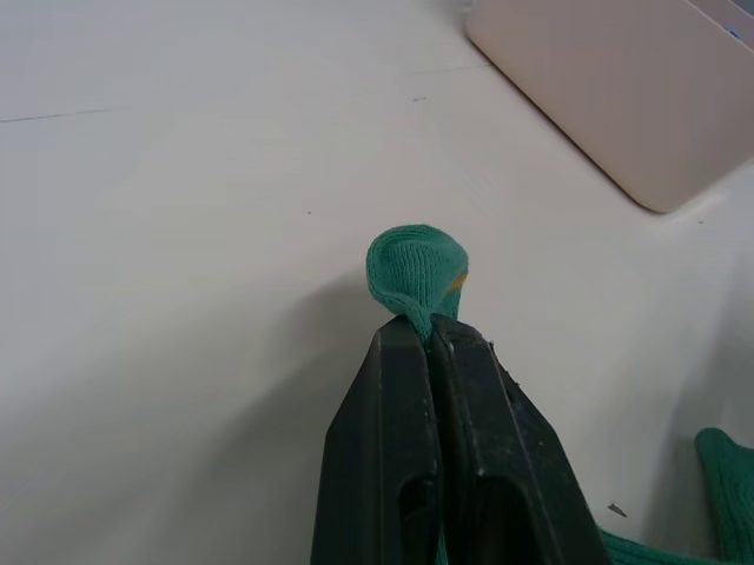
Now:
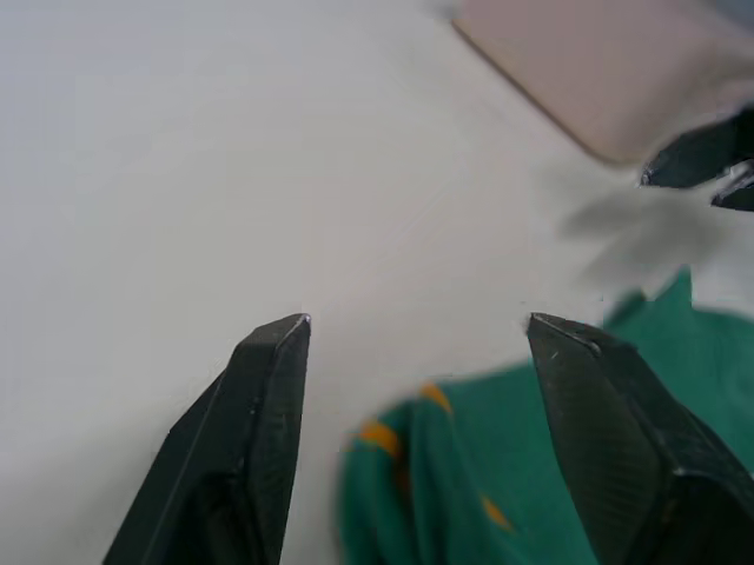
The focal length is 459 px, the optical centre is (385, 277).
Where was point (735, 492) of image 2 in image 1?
on the gripper
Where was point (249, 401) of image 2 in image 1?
on the gripper
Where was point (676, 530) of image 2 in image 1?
on the gripper
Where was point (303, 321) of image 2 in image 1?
on the gripper
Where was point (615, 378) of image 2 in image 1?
on the gripper
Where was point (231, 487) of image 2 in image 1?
on the gripper
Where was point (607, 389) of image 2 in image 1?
on the gripper
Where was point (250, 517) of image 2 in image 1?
on the gripper
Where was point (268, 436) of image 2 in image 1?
on the gripper
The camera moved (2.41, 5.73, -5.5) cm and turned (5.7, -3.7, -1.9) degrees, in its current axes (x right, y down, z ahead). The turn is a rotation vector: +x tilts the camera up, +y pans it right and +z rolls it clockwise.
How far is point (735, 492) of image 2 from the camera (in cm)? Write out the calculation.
Same point in image 1: it moves with the camera, so can't triangulate
Depth ≈ 5.5 cm
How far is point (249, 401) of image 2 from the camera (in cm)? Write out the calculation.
Same point in image 1: it moves with the camera, so can't triangulate
Depth ≈ 6.5 cm
